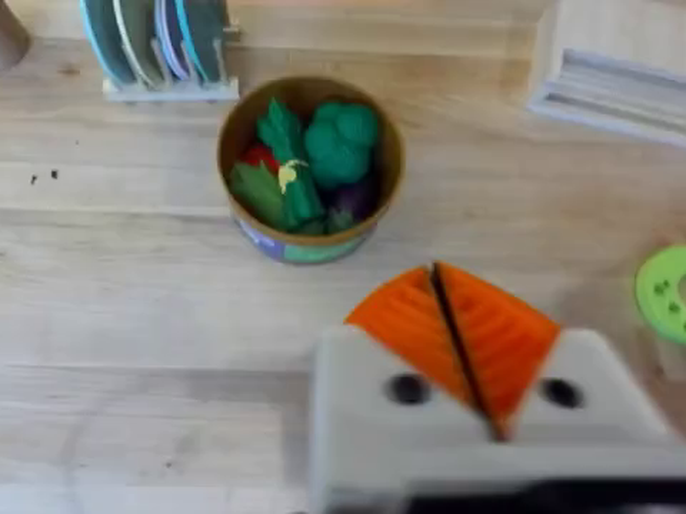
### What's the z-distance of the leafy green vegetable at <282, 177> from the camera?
15.5 in.

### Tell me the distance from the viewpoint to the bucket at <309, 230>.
15.8 in.

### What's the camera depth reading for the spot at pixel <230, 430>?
16.3 in.

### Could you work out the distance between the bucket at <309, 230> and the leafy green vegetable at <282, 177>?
1.8 in.

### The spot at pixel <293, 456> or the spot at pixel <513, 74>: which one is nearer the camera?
The spot at pixel <293, 456>.

